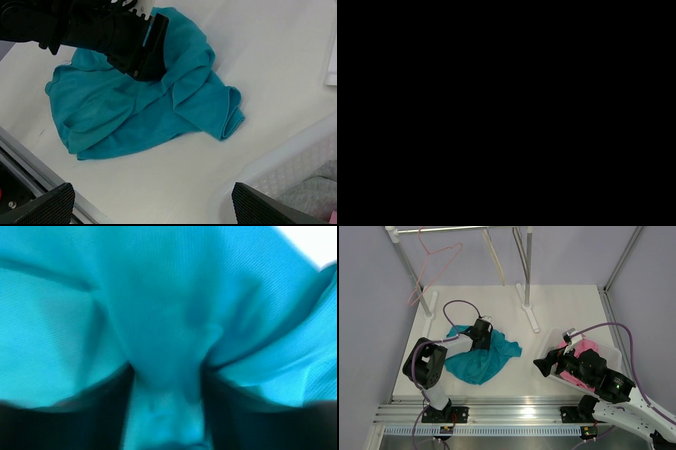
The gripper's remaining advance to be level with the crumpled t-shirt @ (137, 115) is 281mm.
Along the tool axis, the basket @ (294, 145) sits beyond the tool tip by 107mm.
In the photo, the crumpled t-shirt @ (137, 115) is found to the left of the gripper.
